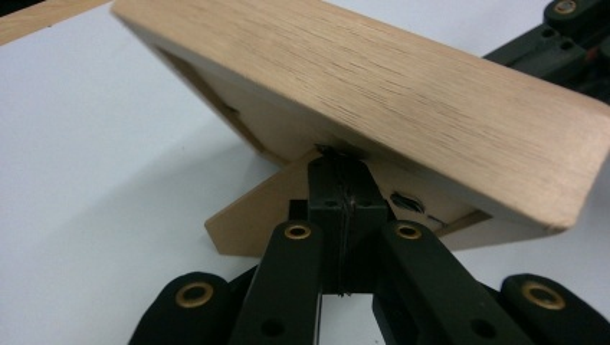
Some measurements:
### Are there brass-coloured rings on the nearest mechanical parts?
Yes

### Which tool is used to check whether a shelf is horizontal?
A spirit level

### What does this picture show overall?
A black robot gripper is at the underside or back of a tilted wooden frame-like object, with more black mechanical parts at the upper right.

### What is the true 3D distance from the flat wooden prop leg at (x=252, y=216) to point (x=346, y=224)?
Approx. 0.070 meters

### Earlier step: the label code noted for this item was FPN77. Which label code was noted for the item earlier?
The label code noted was FPN77.

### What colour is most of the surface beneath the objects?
White

